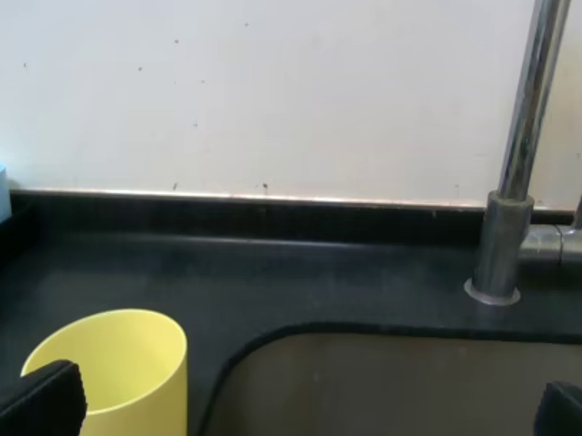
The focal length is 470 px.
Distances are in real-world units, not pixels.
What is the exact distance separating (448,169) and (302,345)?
24.5cm

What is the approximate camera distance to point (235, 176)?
512 millimetres

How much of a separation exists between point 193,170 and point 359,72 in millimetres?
203

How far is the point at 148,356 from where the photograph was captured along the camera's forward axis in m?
0.270

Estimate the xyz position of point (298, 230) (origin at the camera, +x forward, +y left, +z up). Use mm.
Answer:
(513, -8, -15)

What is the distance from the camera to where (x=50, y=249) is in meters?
0.517

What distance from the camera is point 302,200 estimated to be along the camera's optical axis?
505mm

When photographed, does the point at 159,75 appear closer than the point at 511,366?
No

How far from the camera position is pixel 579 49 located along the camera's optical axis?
0.435m

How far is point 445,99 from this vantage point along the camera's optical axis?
45.6 centimetres

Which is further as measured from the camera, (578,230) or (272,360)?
(578,230)

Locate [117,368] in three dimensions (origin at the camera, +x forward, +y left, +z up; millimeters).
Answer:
(270, 99, -86)

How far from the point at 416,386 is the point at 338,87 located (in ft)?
0.934

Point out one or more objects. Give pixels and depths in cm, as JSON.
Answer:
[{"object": "yellow cup", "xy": [112, 385], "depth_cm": 27.0}, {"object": "tap", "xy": [526, 140], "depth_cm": 37.7}]

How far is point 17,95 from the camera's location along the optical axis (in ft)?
1.653

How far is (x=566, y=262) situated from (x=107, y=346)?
372mm

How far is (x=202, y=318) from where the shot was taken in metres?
0.398

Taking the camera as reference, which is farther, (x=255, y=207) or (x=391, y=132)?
(x=255, y=207)
